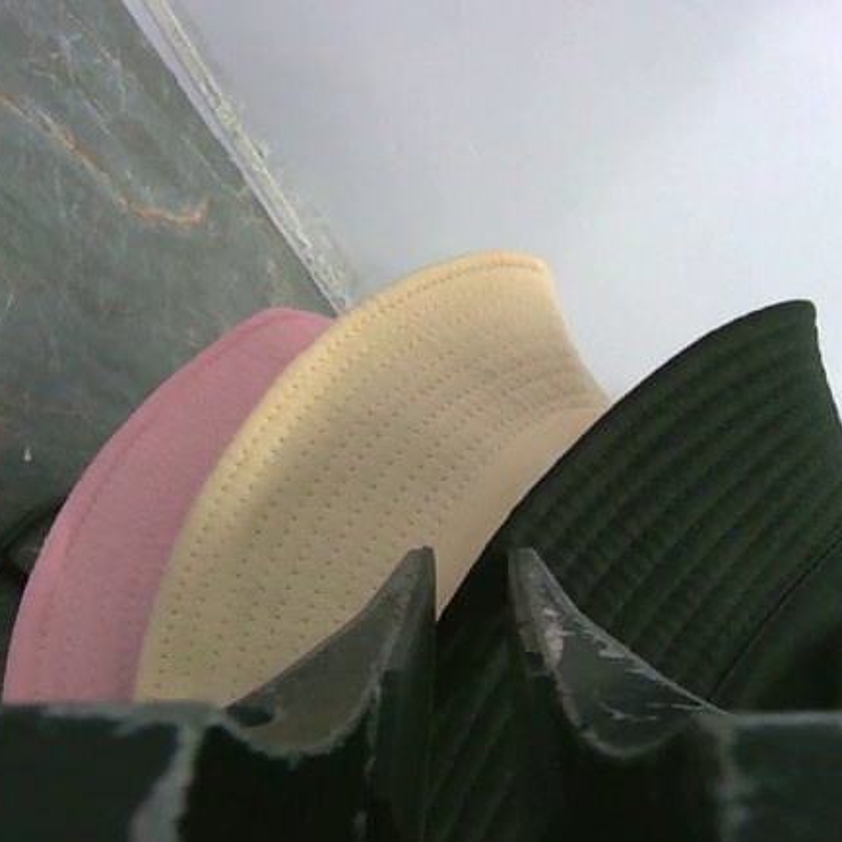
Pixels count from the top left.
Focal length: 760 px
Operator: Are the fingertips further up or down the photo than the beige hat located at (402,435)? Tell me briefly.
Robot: The fingertips are further down in the photo.
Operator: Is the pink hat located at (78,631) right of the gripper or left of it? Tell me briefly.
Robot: From what I can see, left.
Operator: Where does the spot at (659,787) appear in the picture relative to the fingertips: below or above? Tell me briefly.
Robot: In the picture, the spot at (659,787) is below the fingertips.
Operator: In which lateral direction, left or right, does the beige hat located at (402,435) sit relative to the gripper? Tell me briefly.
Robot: Left, judging by the image.
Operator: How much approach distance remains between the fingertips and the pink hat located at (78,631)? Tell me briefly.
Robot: Around 0.7 cm forward.
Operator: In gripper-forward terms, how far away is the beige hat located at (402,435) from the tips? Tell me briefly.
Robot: Looks like 5.3 cm.
